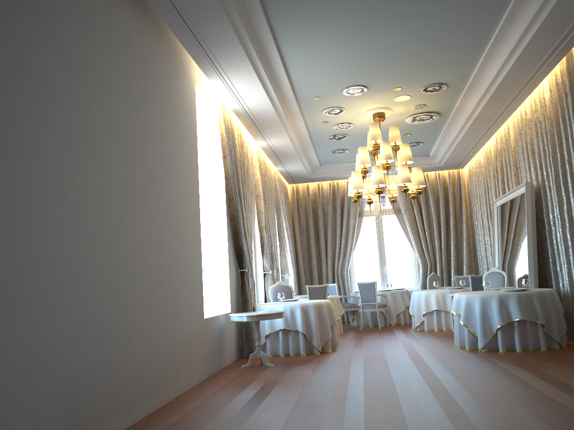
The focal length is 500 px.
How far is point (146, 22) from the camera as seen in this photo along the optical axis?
5475 mm

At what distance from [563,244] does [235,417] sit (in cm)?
594

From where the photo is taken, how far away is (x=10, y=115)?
3145 millimetres

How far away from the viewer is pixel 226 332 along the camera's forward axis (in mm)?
7588

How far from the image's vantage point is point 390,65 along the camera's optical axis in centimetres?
750

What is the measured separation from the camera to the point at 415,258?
14213 mm

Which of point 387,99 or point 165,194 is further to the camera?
point 387,99

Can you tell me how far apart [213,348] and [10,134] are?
4.49 metres

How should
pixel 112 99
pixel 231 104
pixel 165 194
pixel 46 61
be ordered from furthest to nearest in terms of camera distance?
1. pixel 231 104
2. pixel 165 194
3. pixel 112 99
4. pixel 46 61

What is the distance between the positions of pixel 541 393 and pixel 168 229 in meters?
4.11

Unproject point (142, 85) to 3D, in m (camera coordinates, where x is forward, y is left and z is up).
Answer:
(5.23, 1.52, 1.36)

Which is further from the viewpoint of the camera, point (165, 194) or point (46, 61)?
point (165, 194)

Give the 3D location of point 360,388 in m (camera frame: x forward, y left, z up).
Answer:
(5.31, -0.79, -1.85)

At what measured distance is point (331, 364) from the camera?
695cm

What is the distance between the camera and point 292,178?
13861 mm

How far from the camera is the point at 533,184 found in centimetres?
875

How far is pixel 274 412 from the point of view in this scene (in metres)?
4.51

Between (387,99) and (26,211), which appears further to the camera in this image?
(387,99)

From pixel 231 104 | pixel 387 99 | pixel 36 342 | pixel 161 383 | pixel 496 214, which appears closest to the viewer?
pixel 36 342

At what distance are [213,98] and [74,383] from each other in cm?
539

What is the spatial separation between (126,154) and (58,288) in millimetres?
1652

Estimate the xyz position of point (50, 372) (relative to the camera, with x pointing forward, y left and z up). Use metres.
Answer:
(3.33, 1.59, -1.06)

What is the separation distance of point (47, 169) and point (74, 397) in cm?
164
